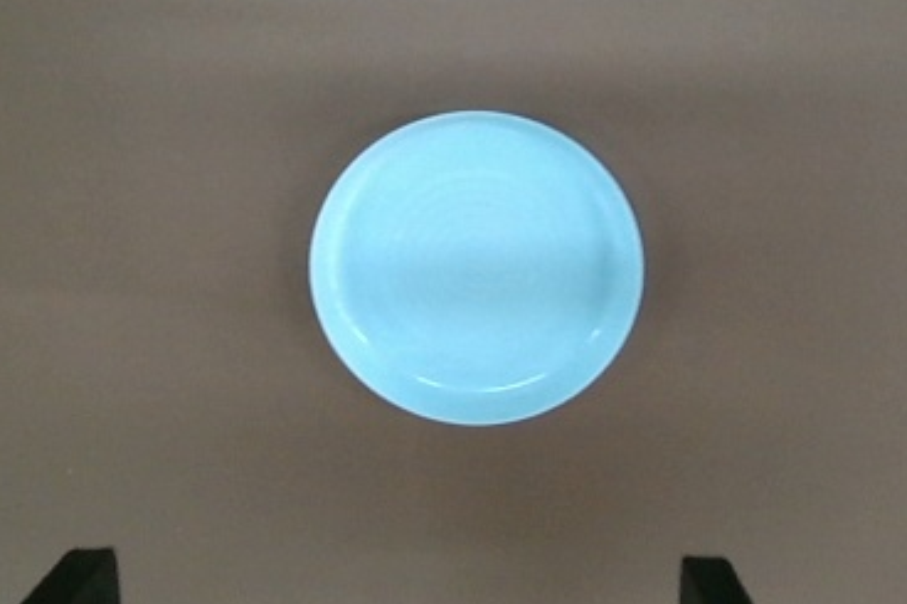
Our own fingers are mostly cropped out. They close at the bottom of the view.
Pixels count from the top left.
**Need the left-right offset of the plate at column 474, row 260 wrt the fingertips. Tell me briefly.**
My estimate is 1.6 cm to the right.

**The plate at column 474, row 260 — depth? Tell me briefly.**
54.9 cm.

